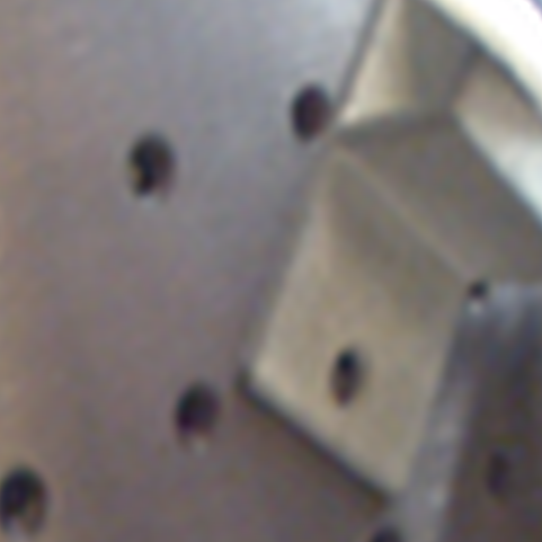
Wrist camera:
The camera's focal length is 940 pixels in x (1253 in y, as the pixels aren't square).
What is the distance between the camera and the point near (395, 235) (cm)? 13.1cm
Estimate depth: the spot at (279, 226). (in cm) 12.5cm
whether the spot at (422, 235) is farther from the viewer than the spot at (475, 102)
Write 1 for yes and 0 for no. 1
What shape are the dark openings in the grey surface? They are round or slightly oval.
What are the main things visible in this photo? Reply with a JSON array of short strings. ["grey surface with dark holes", "beige angled piece with a hole", "dark grey piece at the lower right"]
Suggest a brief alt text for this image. Blurry close-up of a beige angled part on a perforated grey surface
